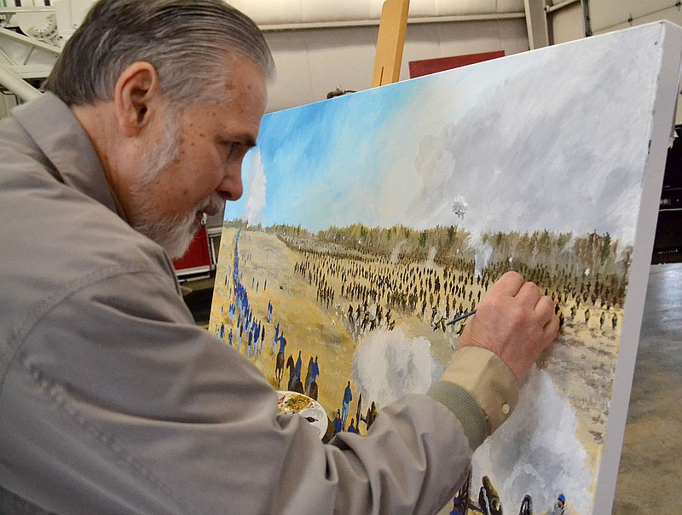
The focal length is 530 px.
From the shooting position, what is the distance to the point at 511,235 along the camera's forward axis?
883 mm

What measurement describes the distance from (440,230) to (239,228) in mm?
1041

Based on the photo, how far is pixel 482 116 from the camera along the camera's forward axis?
0.96 metres

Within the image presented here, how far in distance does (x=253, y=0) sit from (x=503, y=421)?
4.67m

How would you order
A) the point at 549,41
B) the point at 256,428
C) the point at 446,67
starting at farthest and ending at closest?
1. the point at 549,41
2. the point at 446,67
3. the point at 256,428

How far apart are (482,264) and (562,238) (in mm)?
155

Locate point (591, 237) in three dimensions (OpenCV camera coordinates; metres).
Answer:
(0.36, -0.03, 0.77)

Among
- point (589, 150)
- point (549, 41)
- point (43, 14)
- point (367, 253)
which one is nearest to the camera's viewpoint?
point (589, 150)

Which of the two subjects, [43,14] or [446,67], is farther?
[43,14]

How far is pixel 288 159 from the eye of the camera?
1.65 metres

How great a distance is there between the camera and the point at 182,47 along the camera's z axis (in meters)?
0.79

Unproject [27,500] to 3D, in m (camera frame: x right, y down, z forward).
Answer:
(-0.37, 0.29, 0.63)

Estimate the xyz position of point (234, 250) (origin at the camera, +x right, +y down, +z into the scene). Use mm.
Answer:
(-380, -26, 1915)

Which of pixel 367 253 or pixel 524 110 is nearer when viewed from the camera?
pixel 524 110

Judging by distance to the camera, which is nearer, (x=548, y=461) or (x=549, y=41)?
(x=548, y=461)

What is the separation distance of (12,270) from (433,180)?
736 mm

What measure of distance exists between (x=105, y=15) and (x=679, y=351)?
11.6ft

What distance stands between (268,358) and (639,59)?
120 centimetres

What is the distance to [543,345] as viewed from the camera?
798mm

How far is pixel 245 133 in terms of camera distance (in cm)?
88

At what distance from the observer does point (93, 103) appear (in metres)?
0.82

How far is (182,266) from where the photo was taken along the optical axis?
15.2ft

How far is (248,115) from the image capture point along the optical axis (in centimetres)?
87
